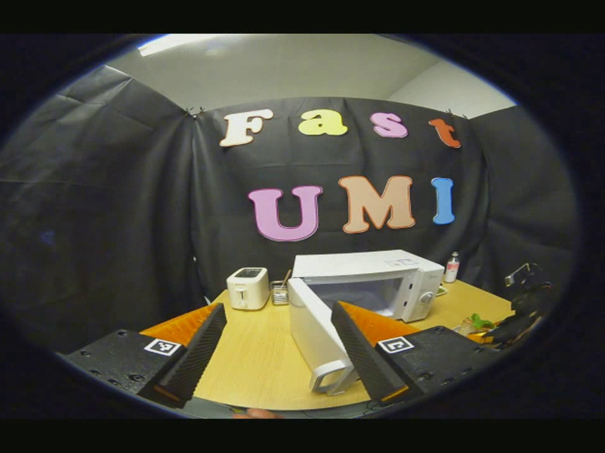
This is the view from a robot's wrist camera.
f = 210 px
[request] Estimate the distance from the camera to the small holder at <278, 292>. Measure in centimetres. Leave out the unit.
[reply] 83.6
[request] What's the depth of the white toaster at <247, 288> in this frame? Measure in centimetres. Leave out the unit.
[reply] 65.2
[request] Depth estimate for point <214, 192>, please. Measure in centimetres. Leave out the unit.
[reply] 85.7
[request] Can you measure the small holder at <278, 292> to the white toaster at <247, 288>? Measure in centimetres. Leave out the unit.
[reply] 22.1
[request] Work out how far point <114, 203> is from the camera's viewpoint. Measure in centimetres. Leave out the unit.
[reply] 47.8
